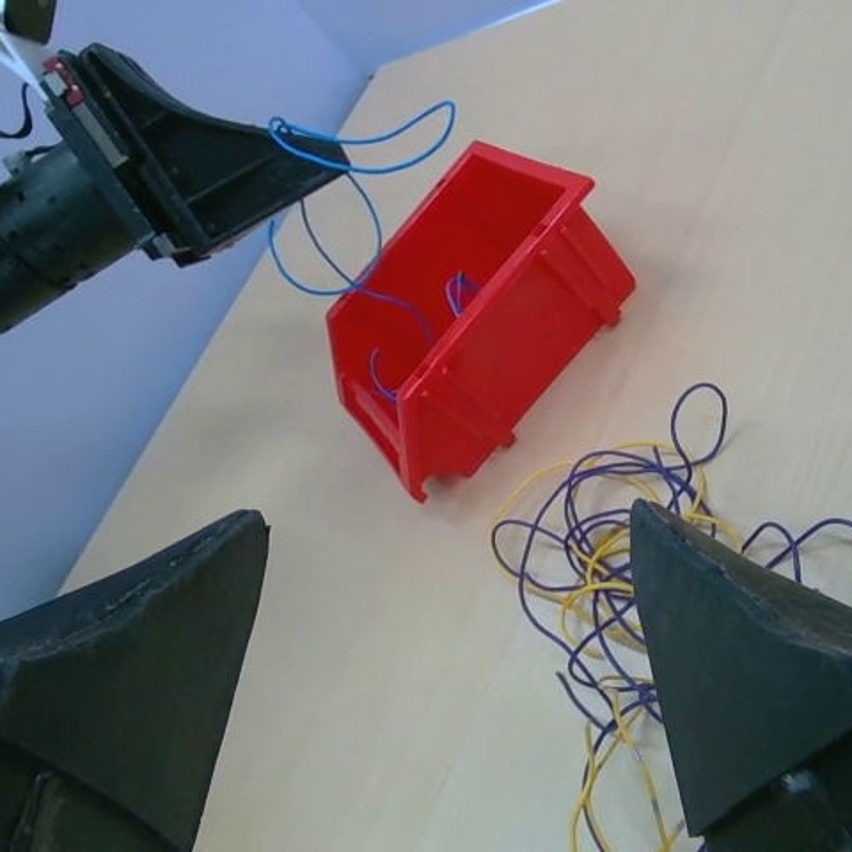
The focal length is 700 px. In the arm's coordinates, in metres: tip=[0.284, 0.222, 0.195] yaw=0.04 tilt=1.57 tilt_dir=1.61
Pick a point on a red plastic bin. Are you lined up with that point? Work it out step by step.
Red plastic bin: pixel (504, 222)
Where the gripper would land if lowered vertically: (736, 726)
Error right in the image ~ -0.054 m
Error up in the image ~ 0.306 m
Image right, in the arm's axes = (cos(yaw), sin(yaw)) = (cos(0.04), sin(0.04)) = (0.999, 0.040)
Image up, in the arm's axes = (-sin(yaw), cos(yaw)) = (-0.040, 0.999)
Move = error right * image right + error up * image up = -0.054 * (0.999, 0.040) + 0.306 * (-0.040, 0.999) = (-0.066, 0.304) m
Goal = tip + move = (0.284, 0.222) + (-0.066, 0.304) = (0.218, 0.526) m
Length of the move = sqrt((-0.066)**2 + 0.304**2) = 0.311 m
Lined up (within 0.02 m)? 0.311 >= 0.02, so no
